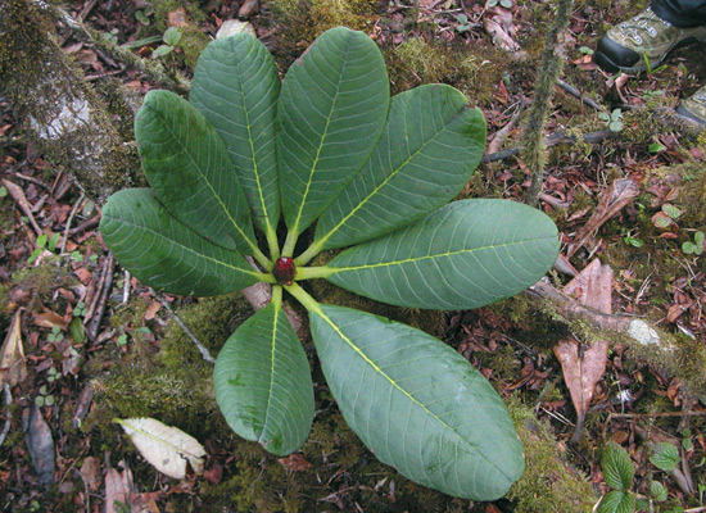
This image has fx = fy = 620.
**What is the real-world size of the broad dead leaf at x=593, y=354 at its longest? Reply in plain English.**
It measures roughly 29.2 cm.

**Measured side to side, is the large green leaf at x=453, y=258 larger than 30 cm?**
Nope

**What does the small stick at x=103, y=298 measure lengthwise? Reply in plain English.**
Best guess, 16.1 cm.

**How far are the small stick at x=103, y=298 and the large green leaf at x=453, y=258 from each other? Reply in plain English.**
Approximately 64.7 cm.

